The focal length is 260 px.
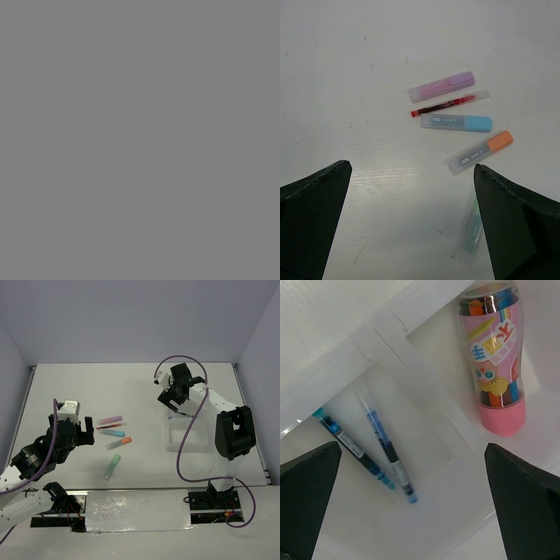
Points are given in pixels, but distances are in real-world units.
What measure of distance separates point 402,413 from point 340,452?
0.086 m

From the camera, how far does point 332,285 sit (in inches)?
6.95

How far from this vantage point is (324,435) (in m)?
0.218

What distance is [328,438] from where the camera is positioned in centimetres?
22.0

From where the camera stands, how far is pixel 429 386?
153 mm

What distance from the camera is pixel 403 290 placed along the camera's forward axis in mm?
192

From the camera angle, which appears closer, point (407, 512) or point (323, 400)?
point (323, 400)

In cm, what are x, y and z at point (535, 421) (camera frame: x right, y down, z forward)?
(11.5, 0.1, 25.3)

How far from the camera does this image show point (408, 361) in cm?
15.3

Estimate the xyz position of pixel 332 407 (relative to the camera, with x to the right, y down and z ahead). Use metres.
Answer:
(-0.072, -0.010, 0.210)

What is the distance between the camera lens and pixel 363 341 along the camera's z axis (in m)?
0.163

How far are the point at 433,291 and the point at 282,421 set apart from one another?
12.9 cm

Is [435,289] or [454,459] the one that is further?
[454,459]

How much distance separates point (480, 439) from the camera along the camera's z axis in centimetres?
17.9

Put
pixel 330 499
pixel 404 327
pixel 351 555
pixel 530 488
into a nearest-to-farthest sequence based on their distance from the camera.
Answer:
1. pixel 530 488
2. pixel 404 327
3. pixel 351 555
4. pixel 330 499

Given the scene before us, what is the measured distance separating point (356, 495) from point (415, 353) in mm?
162

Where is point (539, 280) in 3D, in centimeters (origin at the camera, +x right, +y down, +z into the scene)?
(8.3, -9.6, 17.3)

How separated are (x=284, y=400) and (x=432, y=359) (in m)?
0.120

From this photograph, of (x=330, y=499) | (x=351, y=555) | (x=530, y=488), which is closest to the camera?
(x=530, y=488)

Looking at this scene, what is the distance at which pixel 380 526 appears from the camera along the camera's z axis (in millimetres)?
250

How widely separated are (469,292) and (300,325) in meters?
0.124

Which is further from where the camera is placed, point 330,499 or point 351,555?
point 330,499

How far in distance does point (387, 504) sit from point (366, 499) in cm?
2.4
